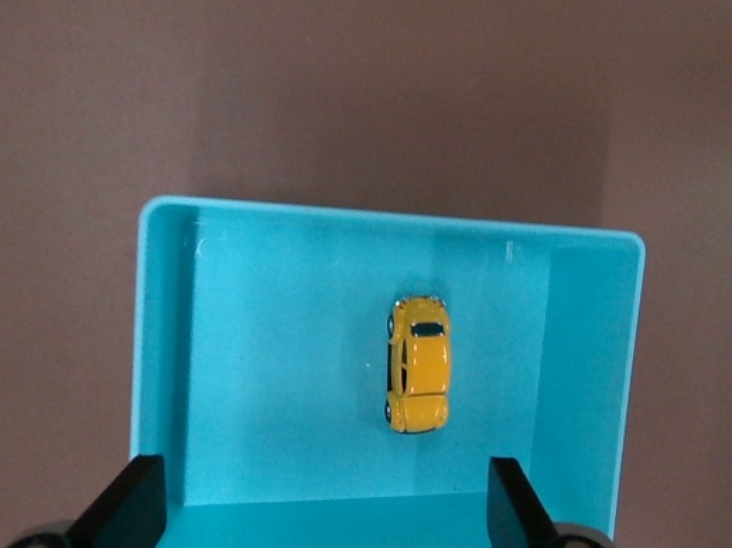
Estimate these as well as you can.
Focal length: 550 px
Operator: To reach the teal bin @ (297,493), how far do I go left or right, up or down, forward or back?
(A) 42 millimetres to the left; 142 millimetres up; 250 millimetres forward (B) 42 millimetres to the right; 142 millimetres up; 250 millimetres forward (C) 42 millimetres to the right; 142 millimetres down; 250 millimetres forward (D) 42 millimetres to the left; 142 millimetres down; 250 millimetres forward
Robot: D
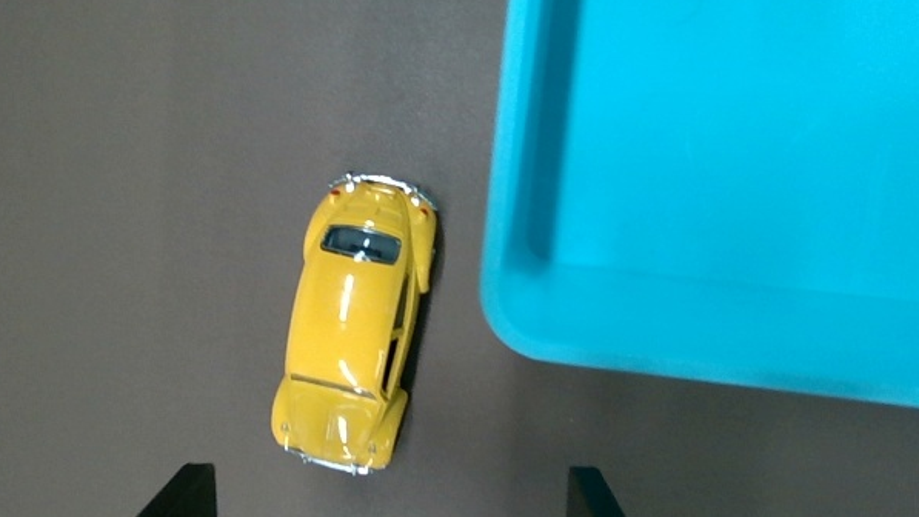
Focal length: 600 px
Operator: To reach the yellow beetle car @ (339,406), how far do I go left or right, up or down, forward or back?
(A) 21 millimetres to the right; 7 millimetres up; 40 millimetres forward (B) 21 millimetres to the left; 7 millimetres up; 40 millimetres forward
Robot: B
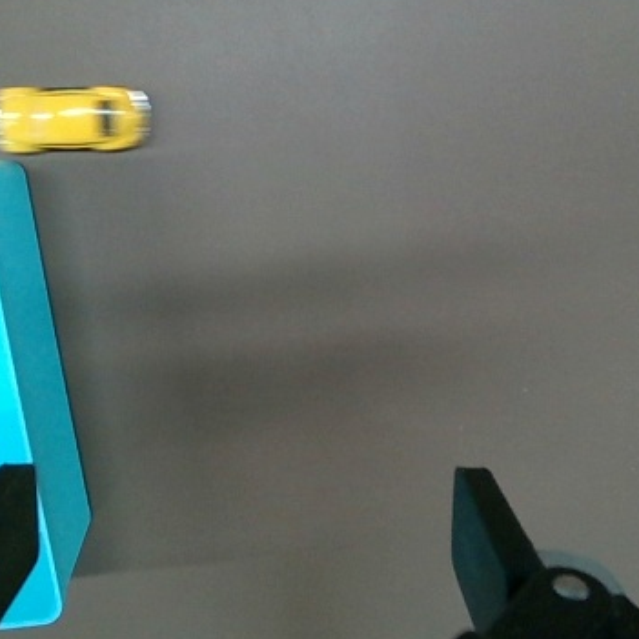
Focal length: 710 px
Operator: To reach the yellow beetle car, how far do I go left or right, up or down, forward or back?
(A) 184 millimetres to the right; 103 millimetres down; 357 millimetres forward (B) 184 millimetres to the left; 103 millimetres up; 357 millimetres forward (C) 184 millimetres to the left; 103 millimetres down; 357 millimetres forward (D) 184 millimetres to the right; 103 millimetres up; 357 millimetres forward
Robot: B
